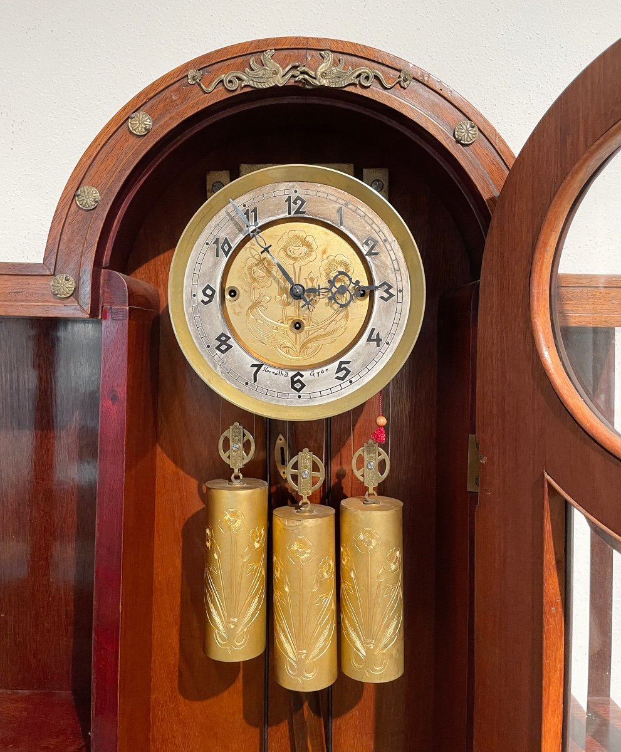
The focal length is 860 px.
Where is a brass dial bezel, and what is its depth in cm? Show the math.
Pixel: (326, 180)
Edge pixels: (180, 241), (417, 338)
Size in pixels = sqrt((417 - 180)^2 + (338 - 241)^2) = 256 px
Physical size ≈ 24.9 cm
Depth = focal length * physical size / size in pixels = 860 * 24.9 / 256 = 83.6 cm
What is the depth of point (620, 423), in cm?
67.5
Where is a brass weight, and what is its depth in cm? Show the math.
Pixel: (372, 578)
Edge pixels: (370, 442), (372, 681)
Size in pixels = sqrt((372 - 370)^2 + (681 - 442)^2) = 239 px
Physical size ≈ 23.7 cm
Depth = focal length * physical size / size in pixels = 860 * 23.7 / 239 = 85.3 cm
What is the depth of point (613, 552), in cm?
67.8
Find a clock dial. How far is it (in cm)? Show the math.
Pixel: (296, 291)
Edge pixels: (172, 271), (422, 313)
Size in pixels = sqrt((422 - 172)^2 + (313 - 271)^2) = 254 px
Physical size ≈ 24.9 cm
Depth = focal length * physical size / size in pixels = 860 * 24.9 / 254 = 84.3 cm
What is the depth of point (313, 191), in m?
0.843
